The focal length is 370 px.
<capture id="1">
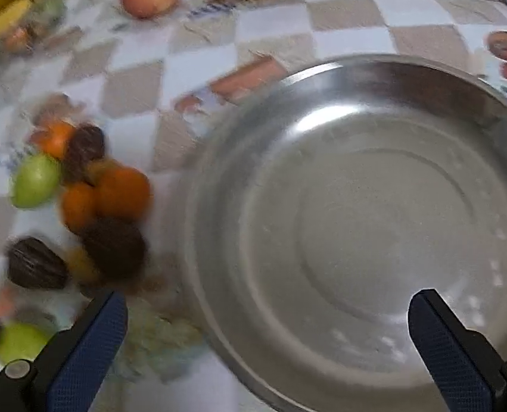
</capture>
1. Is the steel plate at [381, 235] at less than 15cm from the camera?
no
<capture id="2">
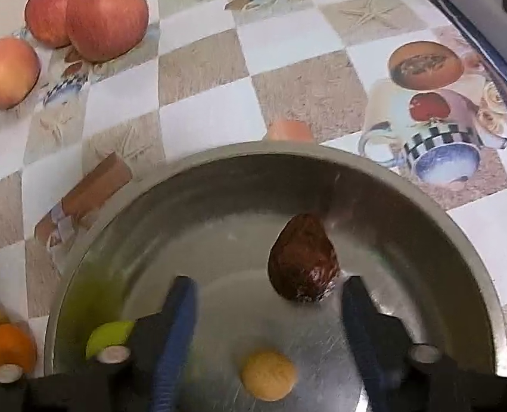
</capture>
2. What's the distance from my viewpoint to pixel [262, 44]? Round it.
I'd say 24cm.
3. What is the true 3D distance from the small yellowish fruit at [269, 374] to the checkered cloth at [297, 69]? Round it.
18cm
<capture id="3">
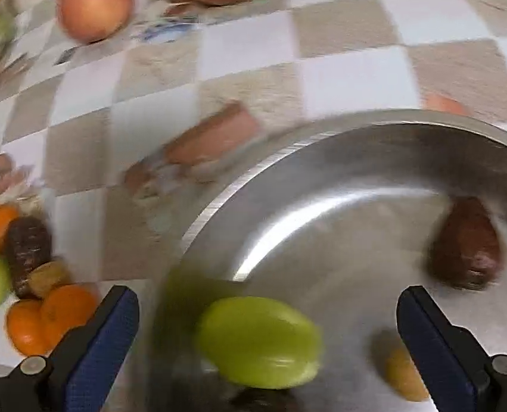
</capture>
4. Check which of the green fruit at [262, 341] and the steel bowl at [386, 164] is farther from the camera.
I'd go with the steel bowl.
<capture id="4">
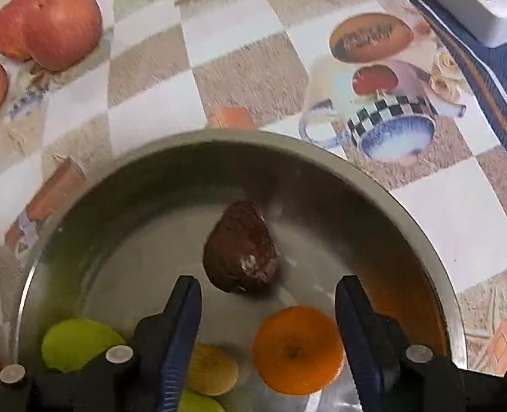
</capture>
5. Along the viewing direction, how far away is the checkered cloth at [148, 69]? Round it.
Depth: 24cm.
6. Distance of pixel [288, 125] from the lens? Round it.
Somewhere near 20cm.
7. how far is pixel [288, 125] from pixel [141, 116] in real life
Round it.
It's about 10cm.
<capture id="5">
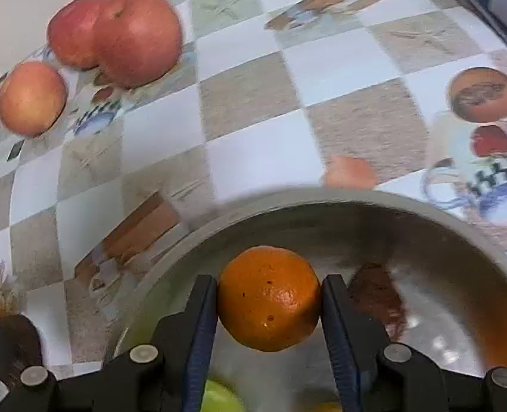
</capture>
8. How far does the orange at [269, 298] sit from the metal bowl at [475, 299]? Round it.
Approximately 11cm.
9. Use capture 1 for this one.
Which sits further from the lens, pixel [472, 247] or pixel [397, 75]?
Pixel [397, 75] is more distant.
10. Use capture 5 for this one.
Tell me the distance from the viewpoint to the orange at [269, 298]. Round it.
Its depth is about 11cm.
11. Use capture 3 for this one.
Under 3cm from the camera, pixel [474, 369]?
no
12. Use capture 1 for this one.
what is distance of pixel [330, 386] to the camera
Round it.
Its depth is about 17cm.
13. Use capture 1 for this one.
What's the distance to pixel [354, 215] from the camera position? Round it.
I'd estimate 21cm.
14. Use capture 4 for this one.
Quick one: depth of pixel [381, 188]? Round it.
It's about 15cm away.
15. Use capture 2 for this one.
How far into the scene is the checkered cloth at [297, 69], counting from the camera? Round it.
22cm, roughly.
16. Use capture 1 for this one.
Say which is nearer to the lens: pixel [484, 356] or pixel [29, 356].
Should be pixel [484, 356].
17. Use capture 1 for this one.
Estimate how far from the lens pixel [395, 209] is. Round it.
21cm.
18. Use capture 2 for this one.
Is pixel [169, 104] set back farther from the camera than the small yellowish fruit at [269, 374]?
yes
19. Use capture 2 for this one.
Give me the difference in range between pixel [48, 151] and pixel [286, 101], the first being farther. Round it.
4cm more distance.
